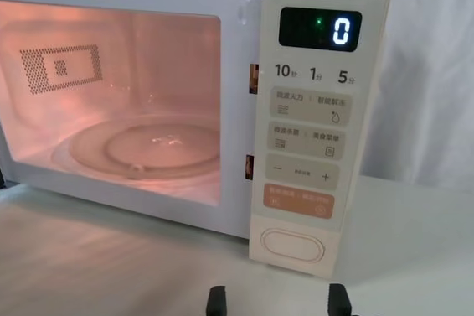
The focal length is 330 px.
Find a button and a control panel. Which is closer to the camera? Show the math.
Button: pixel (289, 246), depth ≈ 30.1 cm
Control panel: pixel (316, 119), depth ≈ 24.2 cm
Comparison: 24.2 < 30.1
Closer: control panel
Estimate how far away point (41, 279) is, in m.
0.30
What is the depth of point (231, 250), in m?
0.35
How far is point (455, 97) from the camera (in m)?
0.53
